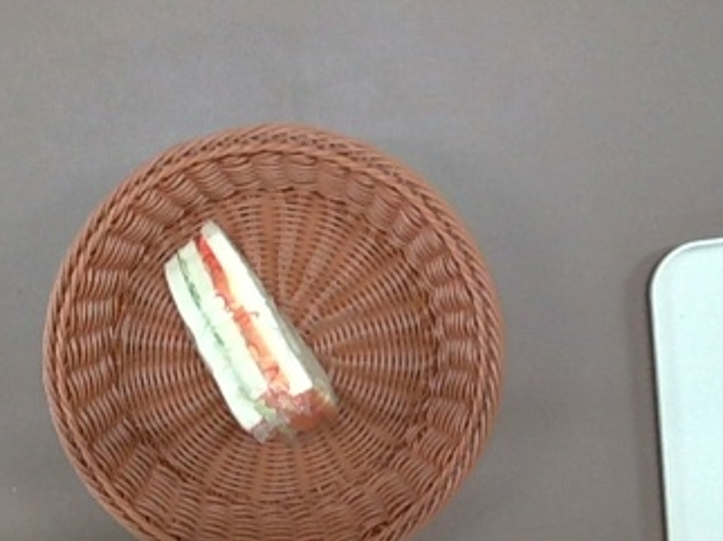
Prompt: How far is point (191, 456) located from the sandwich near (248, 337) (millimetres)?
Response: 136 millimeters.

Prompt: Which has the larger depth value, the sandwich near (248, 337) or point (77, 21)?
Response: Point (77, 21).

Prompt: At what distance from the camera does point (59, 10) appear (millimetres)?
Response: 586 millimeters.

